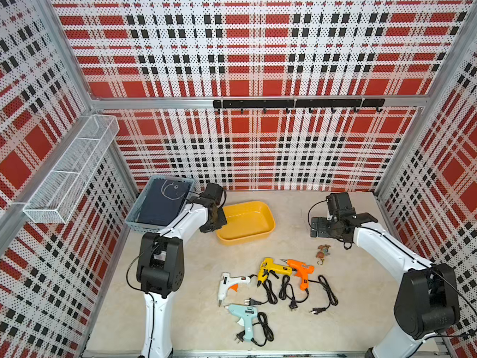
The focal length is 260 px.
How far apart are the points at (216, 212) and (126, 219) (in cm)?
44.6
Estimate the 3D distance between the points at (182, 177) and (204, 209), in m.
0.552
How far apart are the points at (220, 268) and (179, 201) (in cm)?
33.8
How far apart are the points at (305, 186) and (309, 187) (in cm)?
2.3
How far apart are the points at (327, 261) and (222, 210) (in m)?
0.451
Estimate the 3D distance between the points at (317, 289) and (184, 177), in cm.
76.6
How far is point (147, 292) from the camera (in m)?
0.597
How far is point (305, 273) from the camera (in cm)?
95.1
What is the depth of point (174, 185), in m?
1.151
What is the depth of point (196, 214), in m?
0.700
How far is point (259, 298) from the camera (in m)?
0.902
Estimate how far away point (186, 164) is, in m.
1.169
